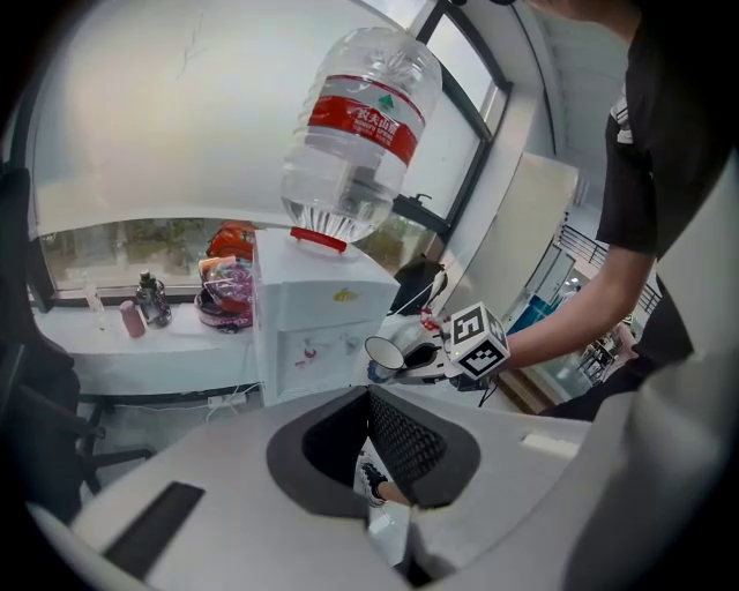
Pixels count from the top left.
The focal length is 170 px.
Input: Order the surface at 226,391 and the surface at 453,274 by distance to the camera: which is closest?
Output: the surface at 226,391
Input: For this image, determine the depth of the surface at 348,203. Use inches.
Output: about 10.8 inches
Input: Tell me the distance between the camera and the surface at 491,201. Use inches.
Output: about 41.2 inches
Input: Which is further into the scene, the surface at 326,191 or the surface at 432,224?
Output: the surface at 432,224
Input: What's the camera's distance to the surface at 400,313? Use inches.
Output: about 46.0 inches
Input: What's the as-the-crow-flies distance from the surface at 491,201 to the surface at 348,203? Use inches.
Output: about 52.6 inches
